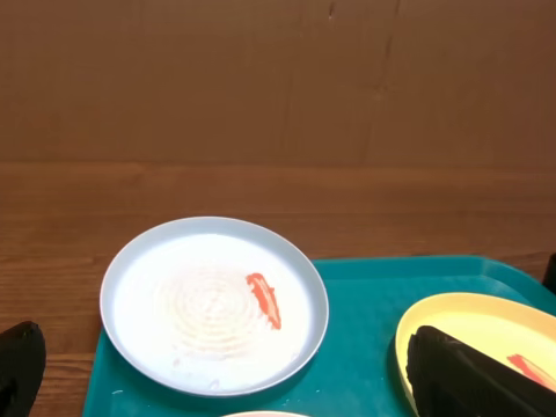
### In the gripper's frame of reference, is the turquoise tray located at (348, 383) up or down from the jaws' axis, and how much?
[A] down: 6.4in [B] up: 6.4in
[A]

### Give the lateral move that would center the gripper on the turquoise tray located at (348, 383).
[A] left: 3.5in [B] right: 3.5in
[B]

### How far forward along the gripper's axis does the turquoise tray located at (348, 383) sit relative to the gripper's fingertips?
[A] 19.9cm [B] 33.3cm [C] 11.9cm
[C]

